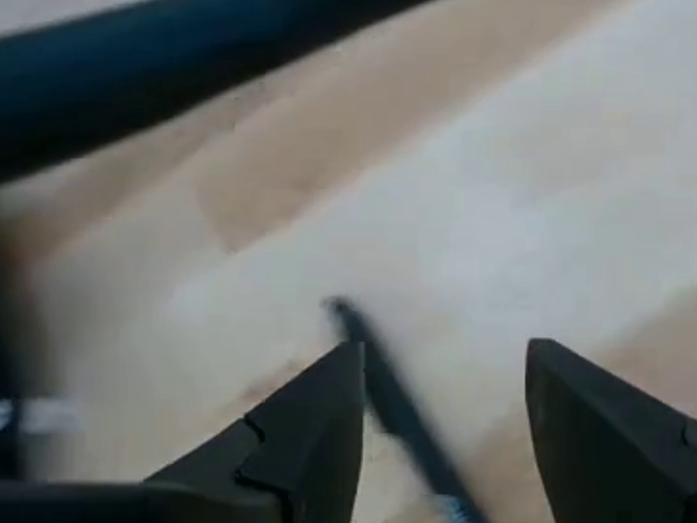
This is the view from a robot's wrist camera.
<question>How far is the dark thin pen at (417,449) beyond where the jaws currently end, along the gripper axis? Roughly is fine.</question>
<answer>5 cm or so.</answer>
<question>Report the horizontal and vertical correction that brings the gripper in line with the dark thin pen at (417,449). Roughly is fine.</question>
<answer>Translate 0 cm left and 6 cm down.</answer>
